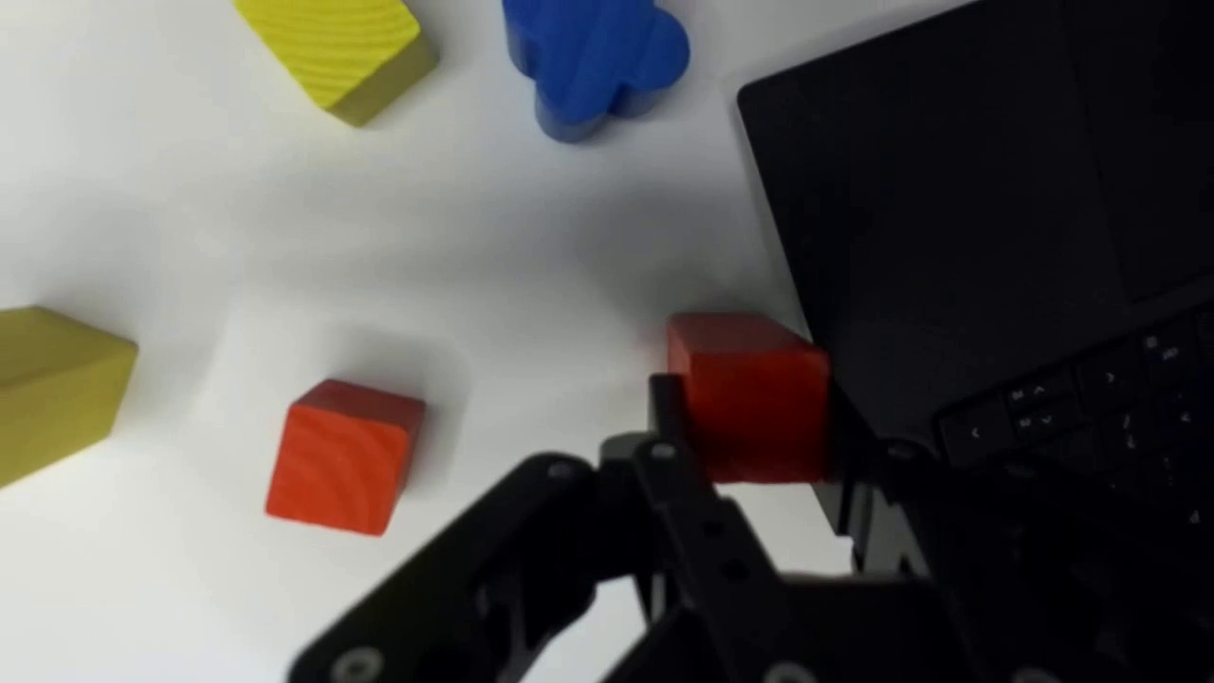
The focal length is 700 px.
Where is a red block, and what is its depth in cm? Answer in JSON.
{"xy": [756, 421], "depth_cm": 14.6}
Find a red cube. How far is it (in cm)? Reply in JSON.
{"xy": [333, 466], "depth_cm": 16.9}
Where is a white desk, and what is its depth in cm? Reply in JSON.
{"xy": [541, 379], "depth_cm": 20.3}
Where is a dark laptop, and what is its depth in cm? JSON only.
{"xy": [930, 219], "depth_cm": 20.4}
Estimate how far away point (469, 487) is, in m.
0.206
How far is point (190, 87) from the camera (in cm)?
18.0
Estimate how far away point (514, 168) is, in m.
0.193
